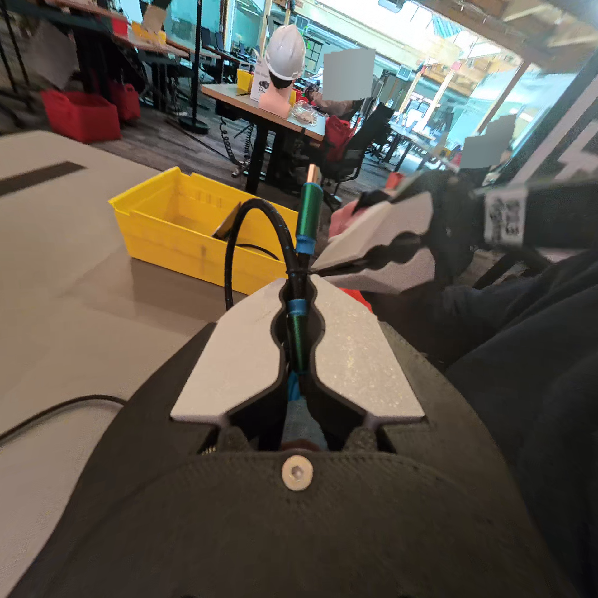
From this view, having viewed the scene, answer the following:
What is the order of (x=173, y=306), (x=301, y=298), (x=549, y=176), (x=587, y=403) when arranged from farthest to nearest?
(x=549, y=176), (x=173, y=306), (x=587, y=403), (x=301, y=298)

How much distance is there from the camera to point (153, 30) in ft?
8.705

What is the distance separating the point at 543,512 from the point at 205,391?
0.265m

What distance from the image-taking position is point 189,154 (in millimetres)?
2704

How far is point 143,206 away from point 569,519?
2.046 feet

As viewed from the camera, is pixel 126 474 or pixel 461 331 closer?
pixel 126 474

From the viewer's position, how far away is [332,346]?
0.083 meters

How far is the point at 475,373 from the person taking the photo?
0.953 ft

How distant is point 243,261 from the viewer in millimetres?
407

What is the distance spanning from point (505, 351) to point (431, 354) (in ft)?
0.382

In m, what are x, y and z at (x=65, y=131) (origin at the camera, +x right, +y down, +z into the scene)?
(-1.927, -1.377, 2.068)

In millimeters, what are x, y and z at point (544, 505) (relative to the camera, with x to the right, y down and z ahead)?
(179, 151, 183)

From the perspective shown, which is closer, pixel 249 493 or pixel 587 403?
pixel 249 493

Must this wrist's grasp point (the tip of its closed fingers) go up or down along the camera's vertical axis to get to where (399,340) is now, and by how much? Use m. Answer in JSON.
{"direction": "down", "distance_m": 0.025}

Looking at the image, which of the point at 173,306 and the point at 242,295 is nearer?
the point at 173,306

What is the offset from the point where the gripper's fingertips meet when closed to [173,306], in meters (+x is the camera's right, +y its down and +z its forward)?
(-0.201, 0.022, 0.259)

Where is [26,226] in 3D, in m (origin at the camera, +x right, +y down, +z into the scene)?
(-0.458, -0.122, 0.421)

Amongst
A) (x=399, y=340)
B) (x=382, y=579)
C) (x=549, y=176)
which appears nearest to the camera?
(x=382, y=579)

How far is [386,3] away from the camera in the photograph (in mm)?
4874

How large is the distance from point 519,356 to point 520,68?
7.438 m

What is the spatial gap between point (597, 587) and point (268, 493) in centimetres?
25.6

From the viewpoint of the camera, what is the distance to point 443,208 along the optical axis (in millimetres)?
178

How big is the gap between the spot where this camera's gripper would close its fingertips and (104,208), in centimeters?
57.5

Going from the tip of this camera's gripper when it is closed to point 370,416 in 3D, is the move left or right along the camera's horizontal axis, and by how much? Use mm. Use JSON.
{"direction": "right", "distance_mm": 18}

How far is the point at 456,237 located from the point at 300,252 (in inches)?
5.47

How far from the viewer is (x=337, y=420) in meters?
0.068

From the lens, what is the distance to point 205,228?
22.52 inches
